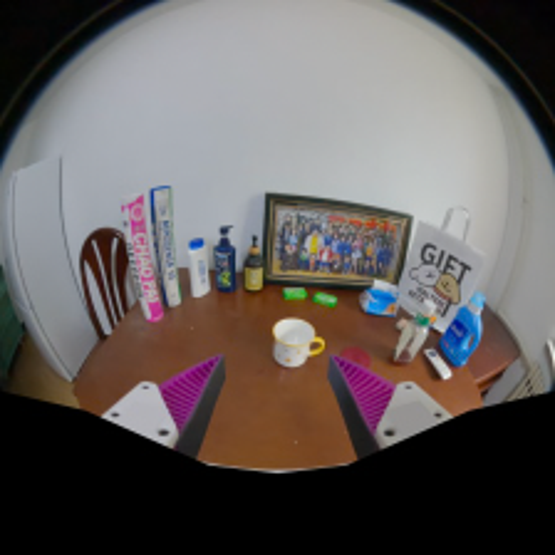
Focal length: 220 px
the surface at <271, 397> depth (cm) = 43
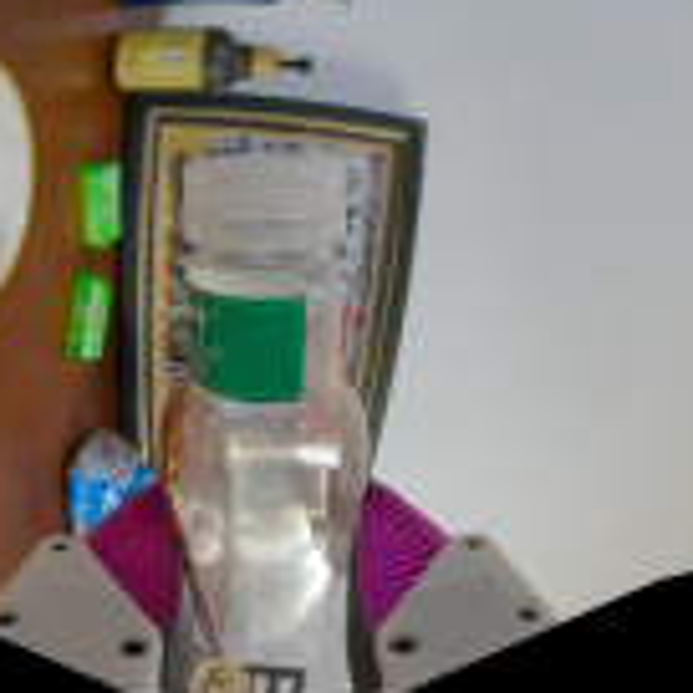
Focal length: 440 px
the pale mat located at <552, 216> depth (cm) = 59
